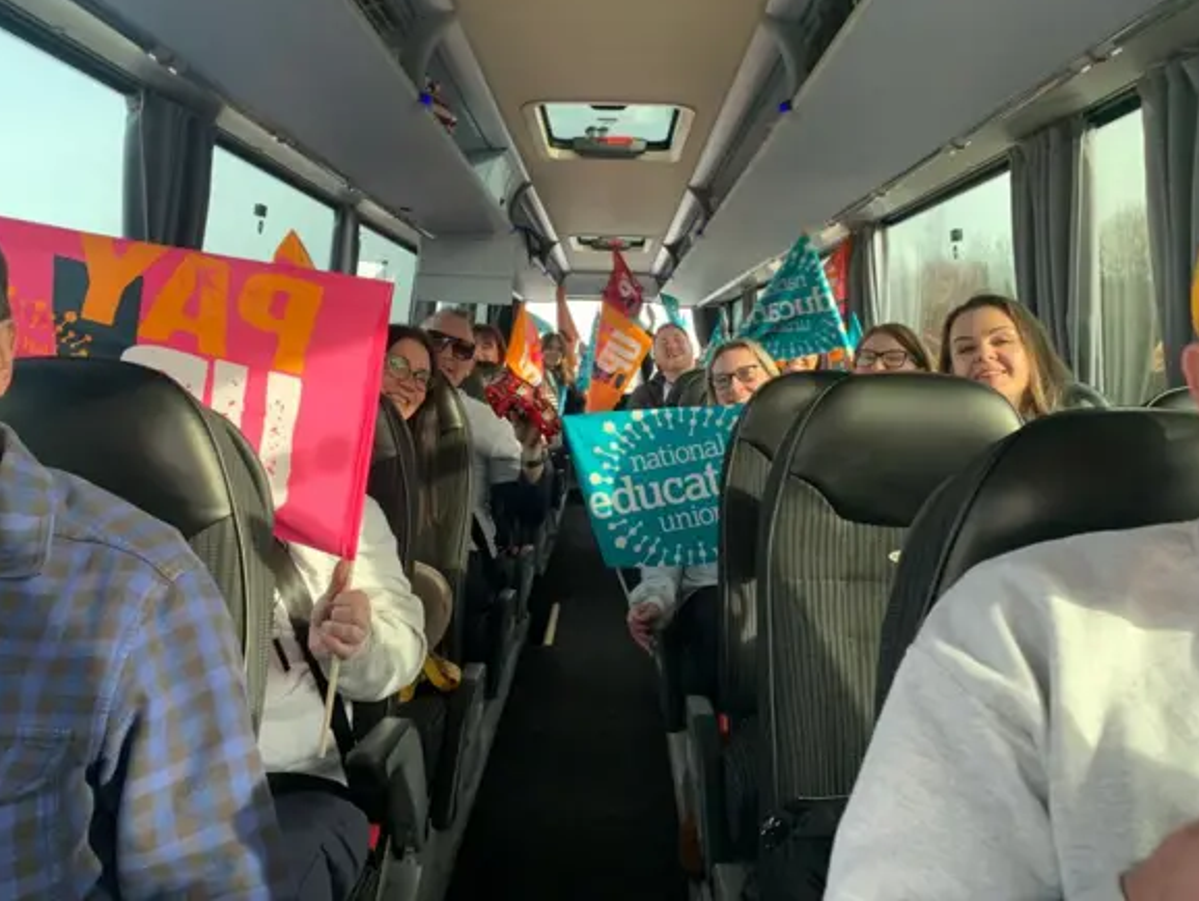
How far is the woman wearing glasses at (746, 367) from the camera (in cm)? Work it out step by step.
Endpoints: (706, 371), (778, 371)
Physical span: about 30.9 cm
Span in pixels = 778 - 706 = 72 px
Focal length: about 910 px
Depth = focal length * physical span / span in pixels = 910 * 30.9 / 72 = 390.5 cm
